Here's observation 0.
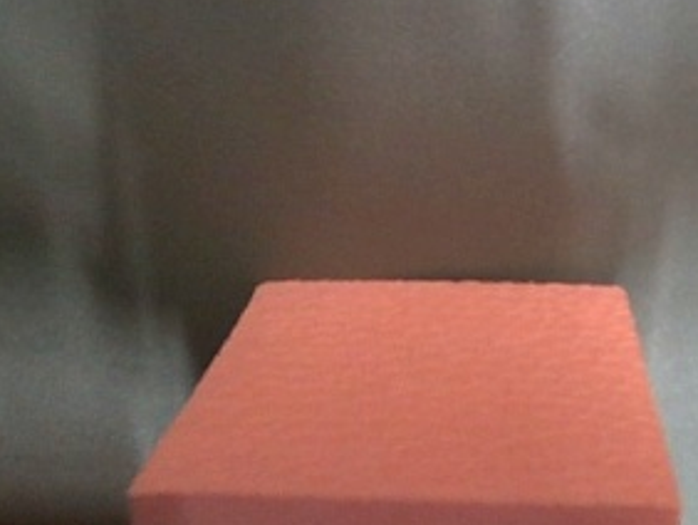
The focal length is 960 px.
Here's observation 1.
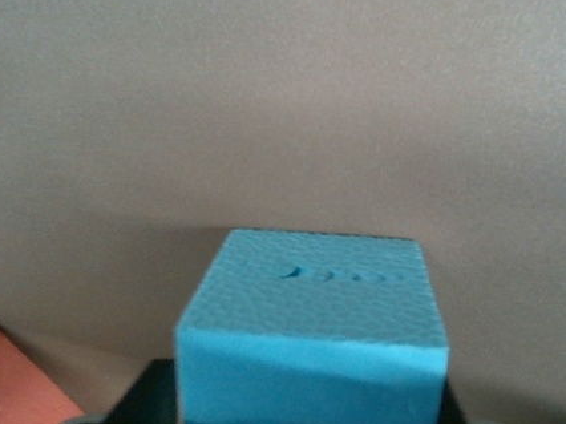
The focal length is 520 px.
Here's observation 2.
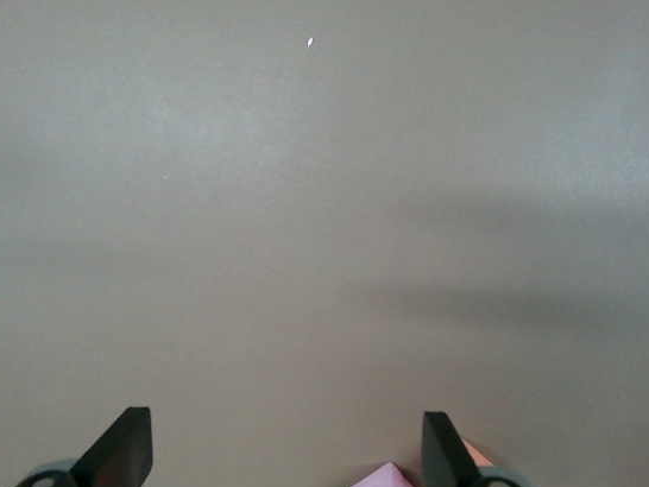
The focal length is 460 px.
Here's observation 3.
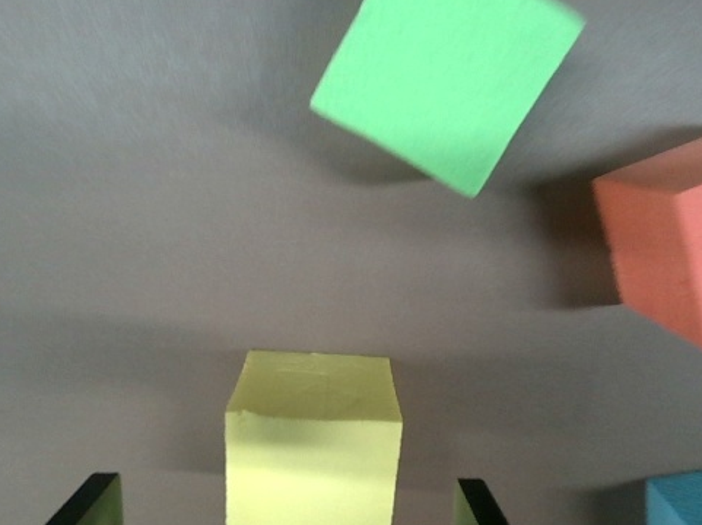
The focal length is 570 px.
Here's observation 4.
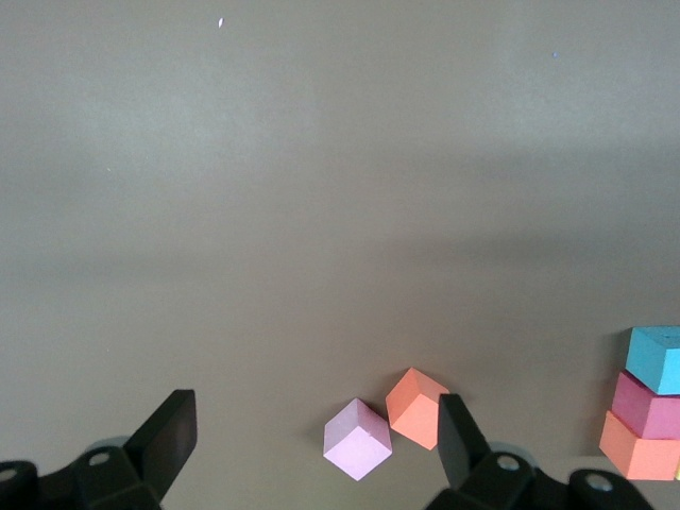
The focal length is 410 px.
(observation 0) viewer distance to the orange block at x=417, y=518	0.103 m
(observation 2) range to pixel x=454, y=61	0.463 m
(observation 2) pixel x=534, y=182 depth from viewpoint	0.477 m
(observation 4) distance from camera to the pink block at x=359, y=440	0.505 m
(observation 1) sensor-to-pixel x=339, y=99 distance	0.149 m
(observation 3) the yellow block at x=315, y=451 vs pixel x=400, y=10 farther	the yellow block at x=315, y=451
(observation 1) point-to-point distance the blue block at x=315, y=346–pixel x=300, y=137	0.067 m
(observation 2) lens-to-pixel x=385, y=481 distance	0.511 m
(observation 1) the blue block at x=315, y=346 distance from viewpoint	0.110 m
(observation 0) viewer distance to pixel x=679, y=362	0.163 m
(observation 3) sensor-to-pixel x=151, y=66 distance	0.225 m
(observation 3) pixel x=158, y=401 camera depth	0.261 m
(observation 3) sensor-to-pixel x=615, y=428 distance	0.271 m
